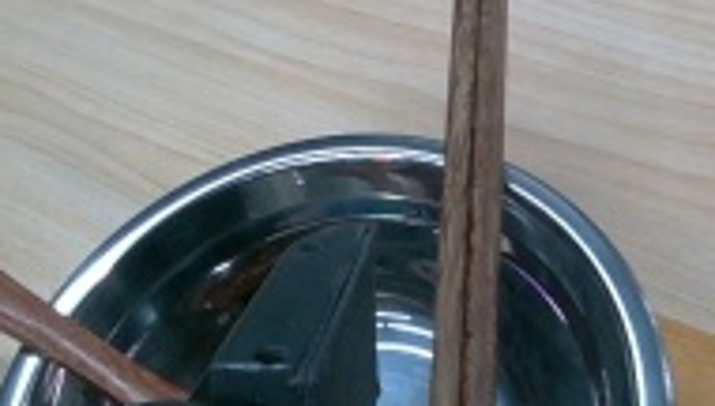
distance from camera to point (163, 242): 19.9 cm
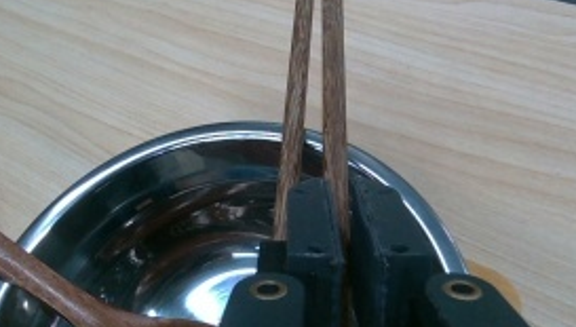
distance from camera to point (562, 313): 15.5 cm
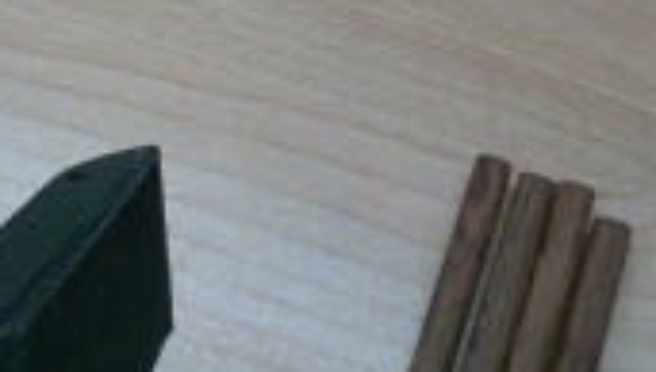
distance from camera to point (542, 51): 16.9 cm
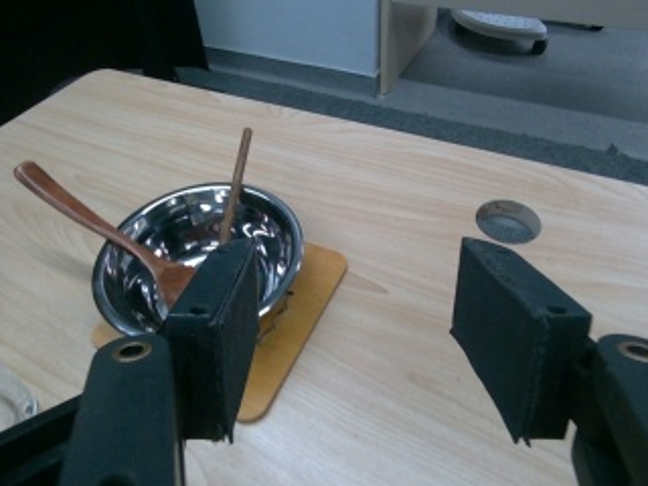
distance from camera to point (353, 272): 32.7 cm
